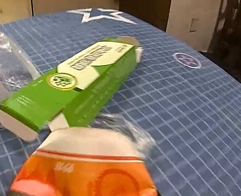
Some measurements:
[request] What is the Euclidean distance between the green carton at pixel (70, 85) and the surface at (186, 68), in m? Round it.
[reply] The distance is about 0.18 m.
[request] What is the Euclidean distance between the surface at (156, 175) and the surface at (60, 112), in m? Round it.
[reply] The distance is about 0.08 m.
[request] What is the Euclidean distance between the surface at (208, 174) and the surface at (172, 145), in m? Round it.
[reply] The distance is about 0.04 m.
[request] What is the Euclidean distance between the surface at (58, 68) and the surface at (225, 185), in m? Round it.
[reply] The distance is about 0.16 m.
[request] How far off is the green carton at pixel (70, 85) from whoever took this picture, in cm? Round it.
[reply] I'd estimate 15 cm.
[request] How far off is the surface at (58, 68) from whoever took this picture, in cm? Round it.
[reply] 16 cm.
